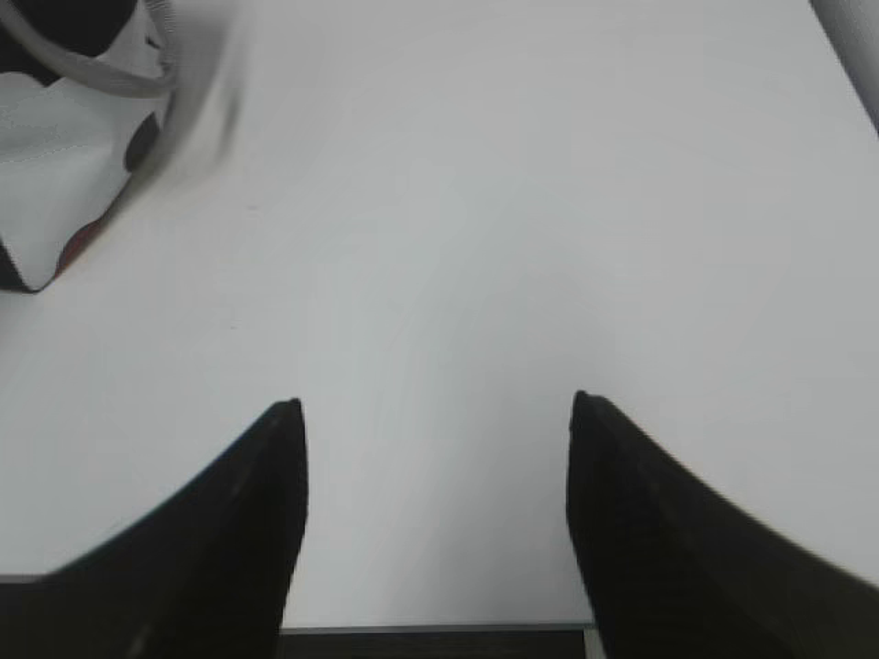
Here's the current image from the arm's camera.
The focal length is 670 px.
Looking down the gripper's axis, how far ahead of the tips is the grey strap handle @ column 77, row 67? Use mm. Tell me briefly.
Roughly 303 mm ahead of the tips.
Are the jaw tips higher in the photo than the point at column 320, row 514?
Yes.
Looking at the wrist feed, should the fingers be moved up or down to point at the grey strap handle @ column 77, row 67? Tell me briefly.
It has to go up to point at the grey strap handle @ column 77, row 67.
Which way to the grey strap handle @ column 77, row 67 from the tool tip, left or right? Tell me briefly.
From what I can see, left.
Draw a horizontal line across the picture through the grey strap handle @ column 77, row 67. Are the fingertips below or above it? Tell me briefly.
The fingertips appear below the grey strap handle @ column 77, row 67 in the picture.
